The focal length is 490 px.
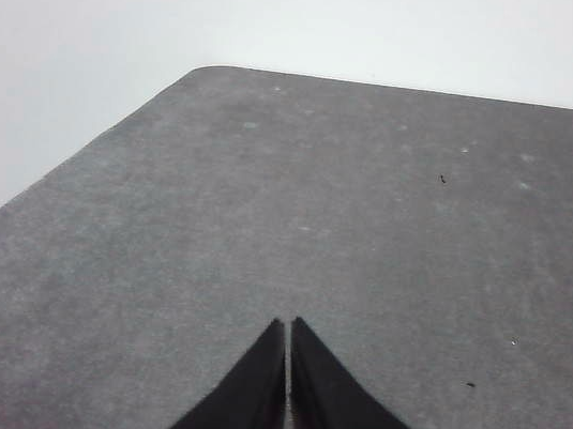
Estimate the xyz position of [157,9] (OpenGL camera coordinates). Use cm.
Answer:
(-18.1, 29.0, -69.1)

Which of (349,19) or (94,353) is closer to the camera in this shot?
(94,353)

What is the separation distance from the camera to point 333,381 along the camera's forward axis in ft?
0.29

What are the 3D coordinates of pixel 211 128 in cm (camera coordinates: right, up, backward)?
(-8.0, 9.2, -52.0)

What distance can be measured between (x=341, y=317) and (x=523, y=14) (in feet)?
1.73

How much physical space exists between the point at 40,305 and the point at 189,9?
526mm

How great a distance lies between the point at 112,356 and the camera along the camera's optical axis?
257mm

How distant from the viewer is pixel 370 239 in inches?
14.37

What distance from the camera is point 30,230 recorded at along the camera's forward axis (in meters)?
0.34

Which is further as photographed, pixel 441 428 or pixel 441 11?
pixel 441 11

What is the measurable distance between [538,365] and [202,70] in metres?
0.59

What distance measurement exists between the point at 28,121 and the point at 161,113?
368 millimetres

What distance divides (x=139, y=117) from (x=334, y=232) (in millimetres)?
283

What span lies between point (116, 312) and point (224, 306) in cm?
6.2

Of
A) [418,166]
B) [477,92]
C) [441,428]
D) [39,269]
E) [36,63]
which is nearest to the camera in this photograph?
[441,428]

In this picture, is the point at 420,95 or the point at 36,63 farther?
the point at 36,63

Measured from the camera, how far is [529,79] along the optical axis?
0.66m

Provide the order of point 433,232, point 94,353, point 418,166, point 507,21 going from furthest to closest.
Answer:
point 507,21
point 418,166
point 433,232
point 94,353

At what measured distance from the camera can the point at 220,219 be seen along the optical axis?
373mm

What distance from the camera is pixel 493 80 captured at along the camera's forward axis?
66.3 centimetres

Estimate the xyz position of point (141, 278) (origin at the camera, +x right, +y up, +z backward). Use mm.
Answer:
(-92, -41, -310)

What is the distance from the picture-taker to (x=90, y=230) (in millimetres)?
349

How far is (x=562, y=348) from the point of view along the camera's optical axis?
284mm
